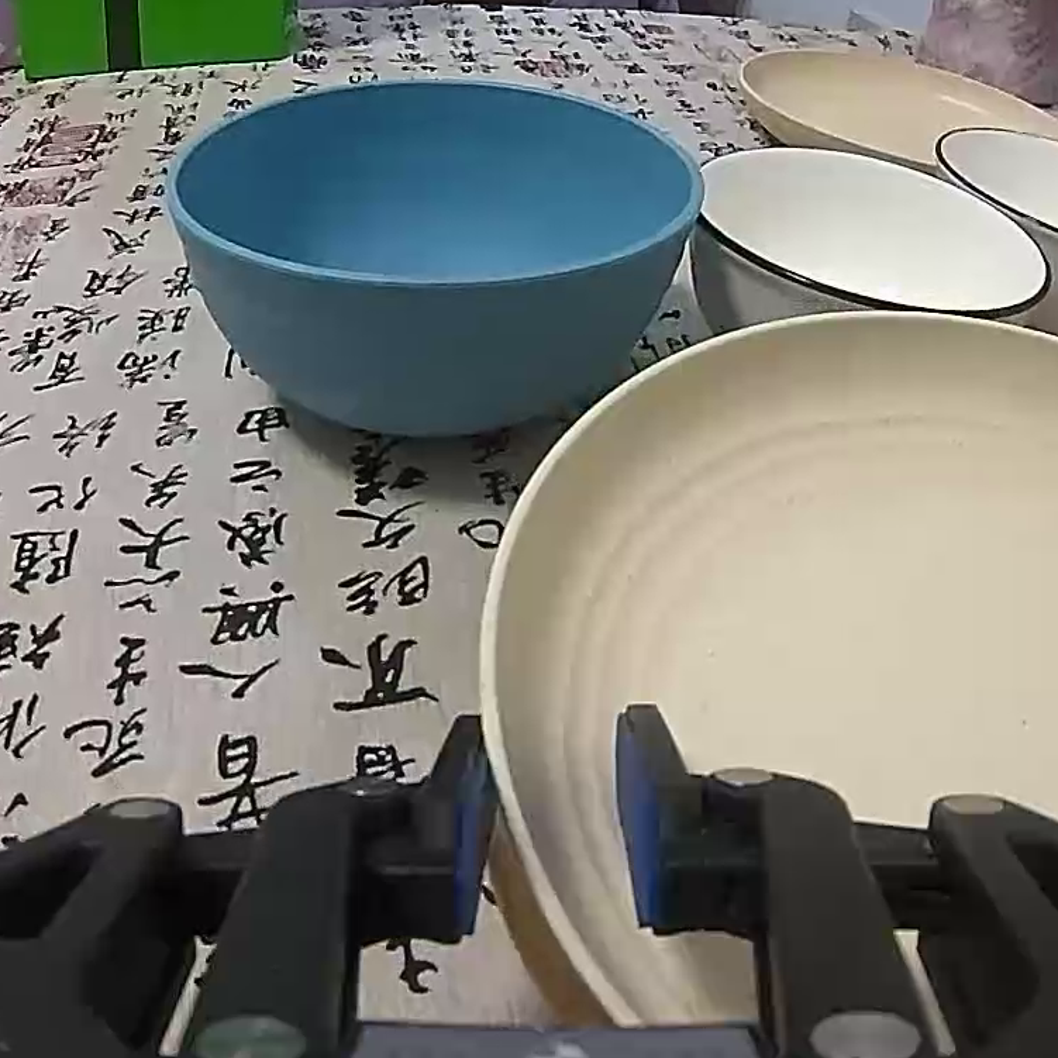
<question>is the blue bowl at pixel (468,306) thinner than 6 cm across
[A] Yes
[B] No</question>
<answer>B</answer>
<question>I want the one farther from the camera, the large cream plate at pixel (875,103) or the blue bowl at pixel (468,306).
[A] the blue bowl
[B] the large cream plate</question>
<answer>B</answer>
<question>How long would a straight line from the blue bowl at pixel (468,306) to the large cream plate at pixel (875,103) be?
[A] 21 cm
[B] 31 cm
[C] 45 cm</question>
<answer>C</answer>
